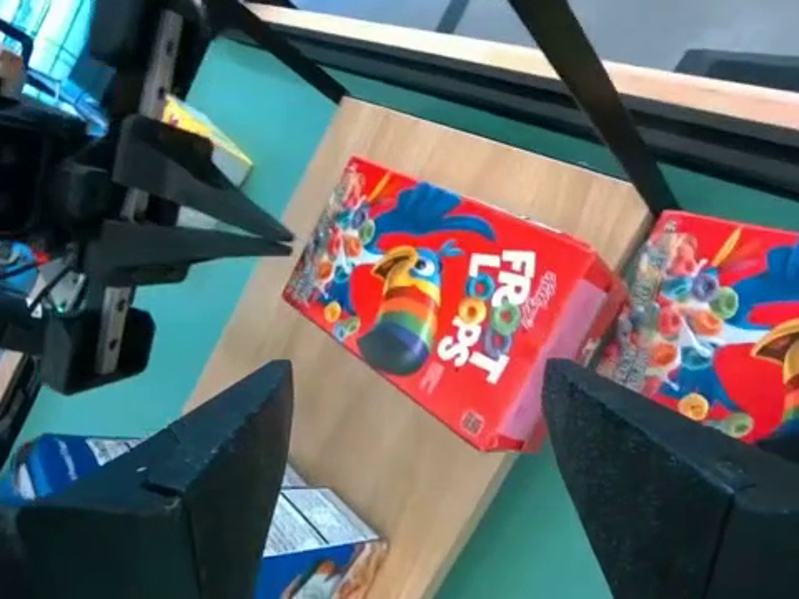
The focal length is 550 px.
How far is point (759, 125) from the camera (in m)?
0.20
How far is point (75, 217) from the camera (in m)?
0.23
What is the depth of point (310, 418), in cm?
27.8
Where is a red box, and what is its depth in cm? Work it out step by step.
Position in the image: (451, 290)
Endpoints: (402, 389), (497, 210)
Apparent size = √((497 − 402)² + (389 − 210)²) = 203 px
True size ≈ 7.1 cm
Distance = focal length × true size ÷ apparent size = 550 × 7.1 ÷ 203 = 19.2 cm
